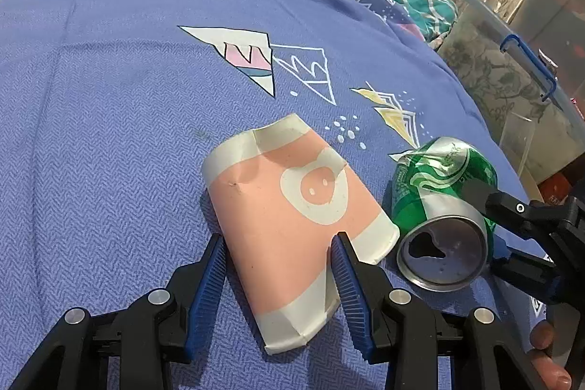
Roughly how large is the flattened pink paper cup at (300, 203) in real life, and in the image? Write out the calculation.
True size ≈ 8.0 cm
Endpoints: (270, 123), (337, 303)
Size in the image = √((337 - 270)² + (303 - 123)²) = 192 px
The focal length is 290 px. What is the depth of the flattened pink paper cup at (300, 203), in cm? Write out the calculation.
Distance from the camera = focal length × true size / size in the image = 290 × 8.0 / 192 = 12.1 cm
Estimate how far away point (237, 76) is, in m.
0.209
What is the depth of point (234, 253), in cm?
11.0
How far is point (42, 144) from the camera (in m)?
0.115
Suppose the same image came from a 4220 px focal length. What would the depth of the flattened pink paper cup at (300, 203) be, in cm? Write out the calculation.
Distance from the camera = focal length × true size / size in the image = 4220 × 8.0 / 192 = 175.8 cm
